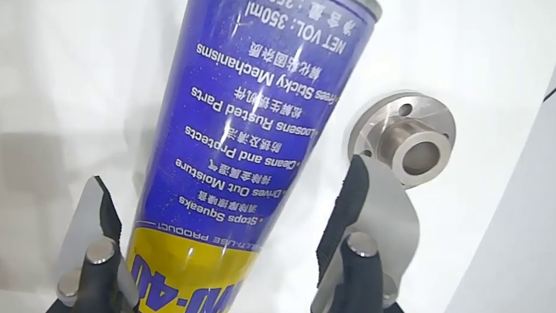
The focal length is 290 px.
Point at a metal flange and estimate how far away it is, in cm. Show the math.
Location: (409, 132)
Endpoints: (363, 114), (448, 157)
Size in pixels = sqrt((448 - 363)**2 + (157 - 114)**2) = 95 px
Real size ~ 4.7 cm
Depth = focal length * real size / size in pixels = 290 * 4.7 / 95 = 14.3 cm
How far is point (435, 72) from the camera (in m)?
0.153
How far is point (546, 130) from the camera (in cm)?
74.9
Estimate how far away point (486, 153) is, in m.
0.173
